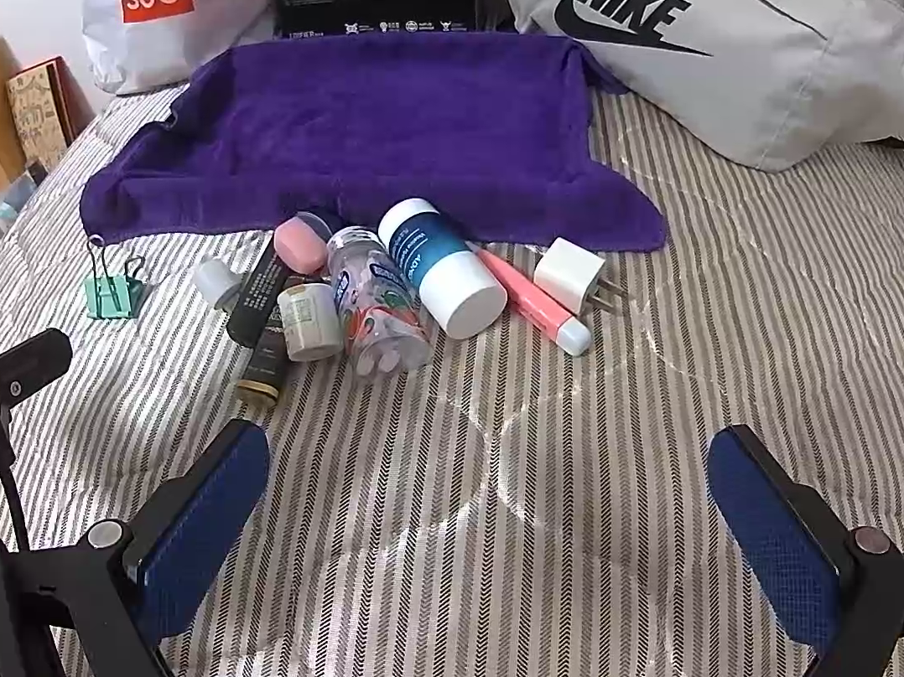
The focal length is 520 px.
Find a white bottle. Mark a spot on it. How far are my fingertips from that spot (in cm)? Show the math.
Where the fingertips would meet: pixel (494, 419), depth ≈ 12.9 cm
White bottle: pixel (462, 295), depth ≈ 23.5 cm
Ahead = object depth − fingertip depth = 23.5 − 12.9 = 10.6 cm
Right of the fingertips ≈ -1.4 cm
Down from the fingertips ≈ -2.8 cm
Straight-line distance = √(ahead² + right² + down²) = √(10.6² + (-1.4)² + (-2.8)²) = 11.1 cm
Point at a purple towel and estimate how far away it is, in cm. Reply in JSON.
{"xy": [476, 125], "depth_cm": 36.9}
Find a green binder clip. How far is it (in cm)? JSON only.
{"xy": [112, 295], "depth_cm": 26.2}
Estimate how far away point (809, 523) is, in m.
0.067
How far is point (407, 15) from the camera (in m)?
0.455
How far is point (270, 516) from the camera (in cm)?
19.6
